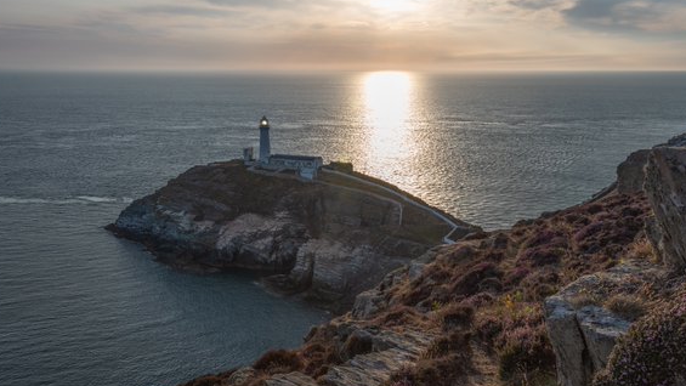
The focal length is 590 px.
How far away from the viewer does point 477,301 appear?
22667 mm

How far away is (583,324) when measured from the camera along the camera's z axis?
10.2 m

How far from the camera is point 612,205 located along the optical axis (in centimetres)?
3176

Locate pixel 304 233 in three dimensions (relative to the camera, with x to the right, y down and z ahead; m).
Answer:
(-4.28, 4.20, 65.37)

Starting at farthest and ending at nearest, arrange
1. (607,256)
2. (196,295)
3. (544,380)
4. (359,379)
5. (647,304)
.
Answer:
(196,295)
(607,256)
(359,379)
(544,380)
(647,304)

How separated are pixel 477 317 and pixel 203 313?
3549 cm

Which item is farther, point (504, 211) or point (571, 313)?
point (504, 211)

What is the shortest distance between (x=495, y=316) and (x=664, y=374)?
11783mm

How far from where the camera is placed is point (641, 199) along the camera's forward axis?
30090 mm

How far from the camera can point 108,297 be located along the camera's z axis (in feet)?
171

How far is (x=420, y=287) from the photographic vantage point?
2942cm

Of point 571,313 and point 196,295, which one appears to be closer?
point 571,313

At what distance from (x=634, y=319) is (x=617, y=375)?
2.44 m

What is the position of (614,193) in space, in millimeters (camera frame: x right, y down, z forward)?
(17941, -113, 38946)

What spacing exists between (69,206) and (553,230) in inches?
2654

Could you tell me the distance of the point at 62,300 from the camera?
5048 centimetres

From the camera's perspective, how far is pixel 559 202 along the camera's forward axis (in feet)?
255

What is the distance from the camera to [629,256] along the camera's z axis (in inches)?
607

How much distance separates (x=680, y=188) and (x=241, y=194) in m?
64.9

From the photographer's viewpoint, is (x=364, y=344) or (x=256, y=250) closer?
(x=364, y=344)

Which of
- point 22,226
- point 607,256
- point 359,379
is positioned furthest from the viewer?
point 22,226

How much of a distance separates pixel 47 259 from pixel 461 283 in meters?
48.5

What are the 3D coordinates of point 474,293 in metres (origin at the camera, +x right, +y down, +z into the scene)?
(5.56, 4.13, 25.52)
